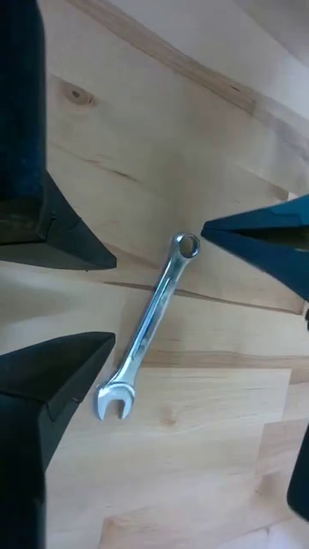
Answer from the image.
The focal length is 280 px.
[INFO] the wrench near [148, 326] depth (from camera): 154mm.
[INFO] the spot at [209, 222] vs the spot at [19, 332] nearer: The spot at [19, 332].
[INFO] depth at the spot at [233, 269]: 181mm.
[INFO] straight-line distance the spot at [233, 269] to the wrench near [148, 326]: 69mm.
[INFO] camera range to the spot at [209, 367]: 179mm.
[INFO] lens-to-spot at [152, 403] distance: 161mm.
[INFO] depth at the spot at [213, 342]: 179mm.
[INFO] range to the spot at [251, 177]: 181mm.
